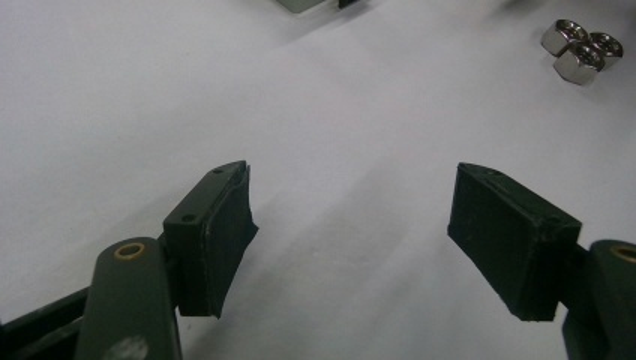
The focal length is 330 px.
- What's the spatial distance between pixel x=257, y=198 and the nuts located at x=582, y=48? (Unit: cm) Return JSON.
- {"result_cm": 20.6}
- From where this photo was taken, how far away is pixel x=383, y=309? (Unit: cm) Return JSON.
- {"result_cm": 11.2}
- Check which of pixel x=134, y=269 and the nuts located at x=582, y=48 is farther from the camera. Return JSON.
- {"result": "nuts located at x=582, y=48"}
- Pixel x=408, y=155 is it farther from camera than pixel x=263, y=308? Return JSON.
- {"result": true}
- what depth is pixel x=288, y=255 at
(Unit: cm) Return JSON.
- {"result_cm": 11.5}
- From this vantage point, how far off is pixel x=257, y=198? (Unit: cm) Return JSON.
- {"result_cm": 12.3}
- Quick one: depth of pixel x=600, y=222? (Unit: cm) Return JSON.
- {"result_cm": 14.6}
